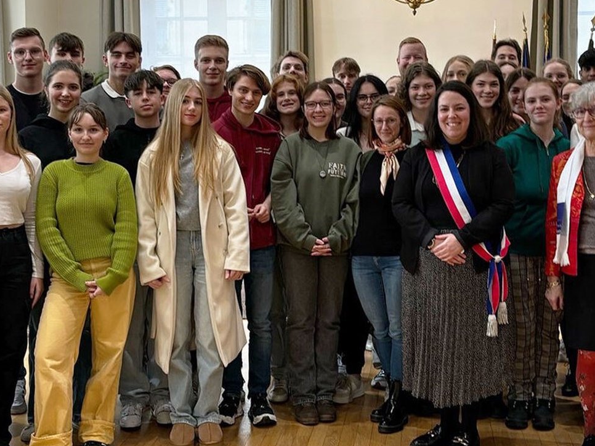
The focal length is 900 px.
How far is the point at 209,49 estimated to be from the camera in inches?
170

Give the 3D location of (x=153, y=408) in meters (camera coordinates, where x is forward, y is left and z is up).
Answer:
(3.98, 0.64, -0.82)

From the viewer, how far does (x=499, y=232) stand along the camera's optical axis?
347 centimetres

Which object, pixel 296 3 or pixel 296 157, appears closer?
pixel 296 157

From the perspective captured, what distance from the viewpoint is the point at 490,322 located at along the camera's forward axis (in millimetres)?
3392

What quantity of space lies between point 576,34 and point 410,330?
17.2ft

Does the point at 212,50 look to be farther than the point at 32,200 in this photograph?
Yes

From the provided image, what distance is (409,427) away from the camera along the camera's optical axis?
12.8 ft

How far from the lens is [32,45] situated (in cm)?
411

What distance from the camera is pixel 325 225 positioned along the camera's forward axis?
393 cm

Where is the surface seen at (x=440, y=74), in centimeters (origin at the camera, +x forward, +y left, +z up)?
(803, -128, 134)

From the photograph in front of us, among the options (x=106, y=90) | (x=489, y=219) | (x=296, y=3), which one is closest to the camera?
(x=489, y=219)

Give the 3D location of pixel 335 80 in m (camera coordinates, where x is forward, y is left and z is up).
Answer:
(4.71, -0.20, 0.75)

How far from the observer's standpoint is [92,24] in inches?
333

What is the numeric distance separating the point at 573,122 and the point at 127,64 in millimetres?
2219

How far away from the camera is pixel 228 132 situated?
13.1ft

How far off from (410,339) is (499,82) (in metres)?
1.26

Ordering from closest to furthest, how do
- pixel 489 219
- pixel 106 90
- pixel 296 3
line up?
pixel 489 219 → pixel 106 90 → pixel 296 3

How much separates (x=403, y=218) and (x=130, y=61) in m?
1.59

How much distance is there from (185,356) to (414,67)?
1.65 metres

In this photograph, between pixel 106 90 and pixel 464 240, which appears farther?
pixel 106 90

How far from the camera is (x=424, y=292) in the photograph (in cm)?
349

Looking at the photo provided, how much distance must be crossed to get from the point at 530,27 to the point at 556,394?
182 inches
